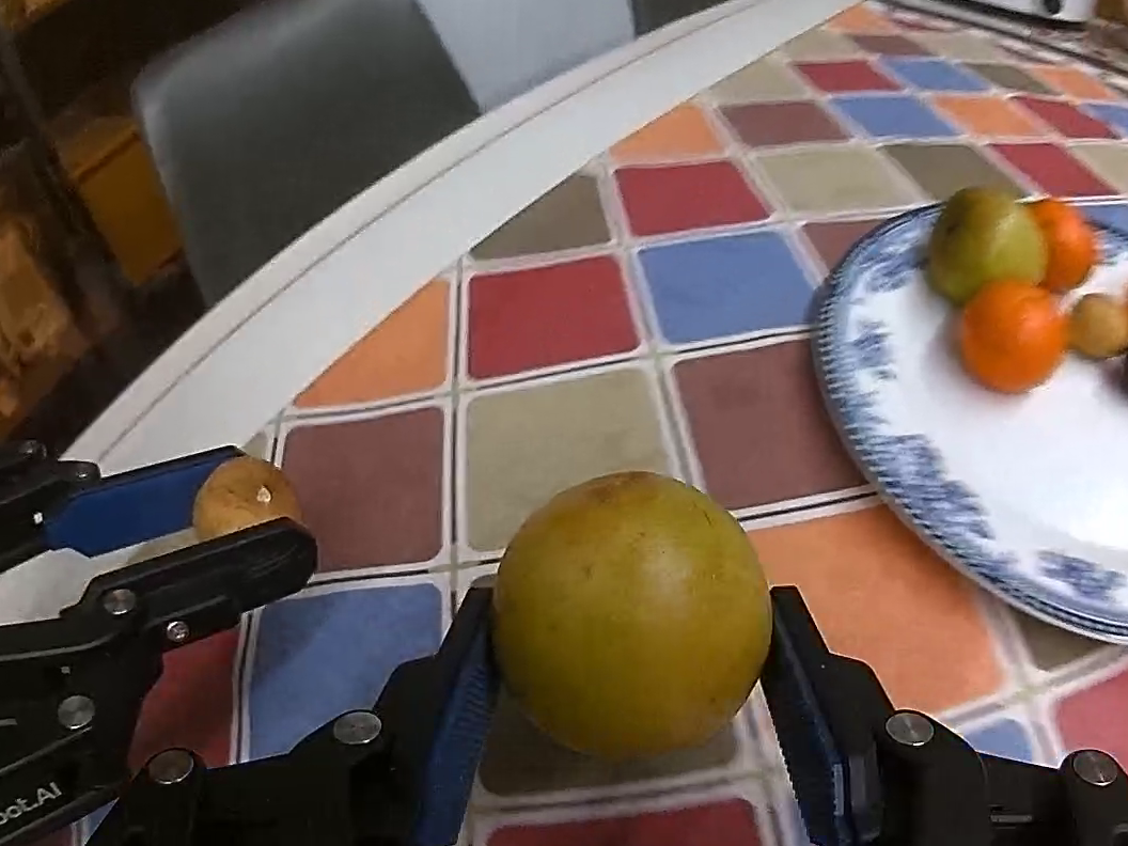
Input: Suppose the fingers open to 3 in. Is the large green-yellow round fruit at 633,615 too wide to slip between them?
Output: no
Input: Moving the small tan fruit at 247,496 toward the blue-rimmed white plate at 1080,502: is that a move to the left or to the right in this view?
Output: right
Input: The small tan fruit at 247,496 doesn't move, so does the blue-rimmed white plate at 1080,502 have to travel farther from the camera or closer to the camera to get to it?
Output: closer
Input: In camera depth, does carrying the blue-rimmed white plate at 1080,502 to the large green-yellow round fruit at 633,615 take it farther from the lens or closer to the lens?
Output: closer
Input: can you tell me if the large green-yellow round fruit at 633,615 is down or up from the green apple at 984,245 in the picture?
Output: down
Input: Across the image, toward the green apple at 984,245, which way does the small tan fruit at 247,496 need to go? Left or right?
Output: right
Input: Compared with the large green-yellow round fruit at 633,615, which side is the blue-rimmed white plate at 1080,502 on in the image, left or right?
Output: right
